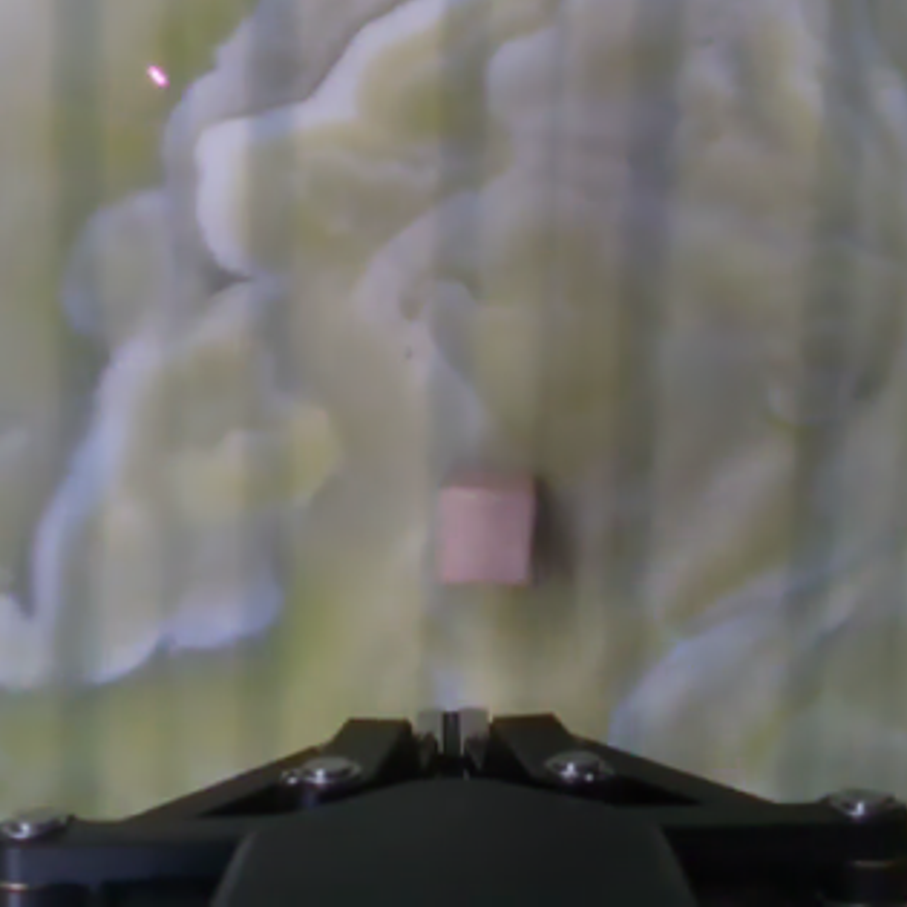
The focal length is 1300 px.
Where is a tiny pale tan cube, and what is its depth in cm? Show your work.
Pixel: (485, 502)
Edges: (486, 473), (486, 583)
Size in pixels = 583 - 473 = 110 px
Physical size ≈ 2.3 cm
Distance = focal length × physical size / size in pixels = 1300 × 2.3 / 110 = 27.2 cm
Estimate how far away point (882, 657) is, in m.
0.287
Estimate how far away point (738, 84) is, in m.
0.272
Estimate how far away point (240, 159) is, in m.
0.272
